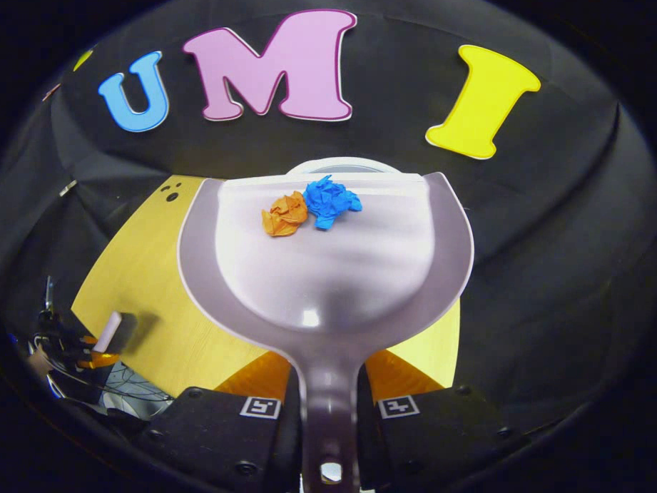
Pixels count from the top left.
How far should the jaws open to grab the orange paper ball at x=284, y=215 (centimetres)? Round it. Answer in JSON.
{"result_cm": 4}
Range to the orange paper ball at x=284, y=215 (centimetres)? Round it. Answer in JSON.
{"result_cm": 17}
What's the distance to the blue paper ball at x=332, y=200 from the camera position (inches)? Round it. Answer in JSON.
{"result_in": 7}
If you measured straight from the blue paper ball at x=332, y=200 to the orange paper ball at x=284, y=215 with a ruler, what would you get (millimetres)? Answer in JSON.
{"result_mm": 39}
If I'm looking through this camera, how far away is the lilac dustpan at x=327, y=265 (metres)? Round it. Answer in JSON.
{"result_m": 0.16}
